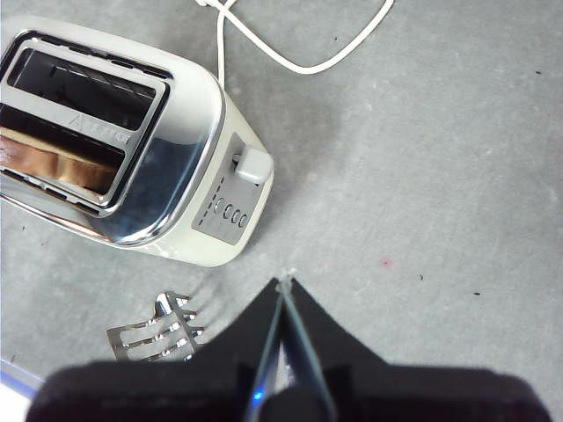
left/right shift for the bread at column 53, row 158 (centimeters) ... left: 15.5
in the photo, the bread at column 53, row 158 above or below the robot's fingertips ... above
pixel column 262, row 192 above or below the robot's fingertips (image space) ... above
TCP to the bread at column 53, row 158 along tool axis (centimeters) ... 14.2
